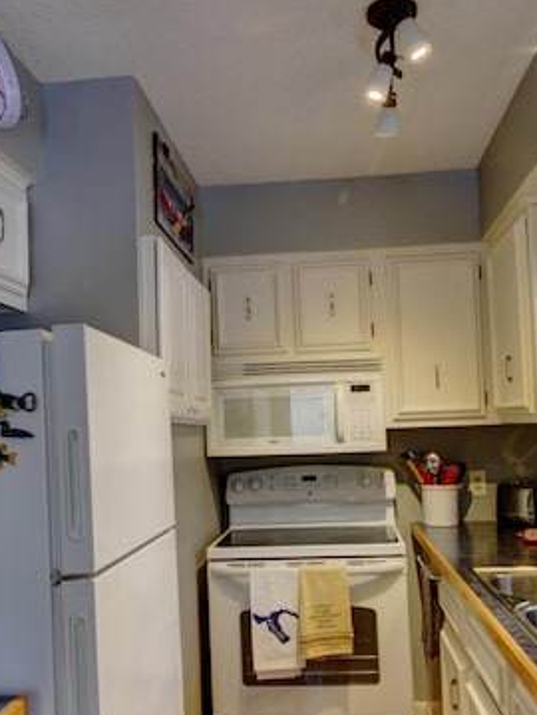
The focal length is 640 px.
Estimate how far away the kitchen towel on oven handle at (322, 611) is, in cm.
242.2
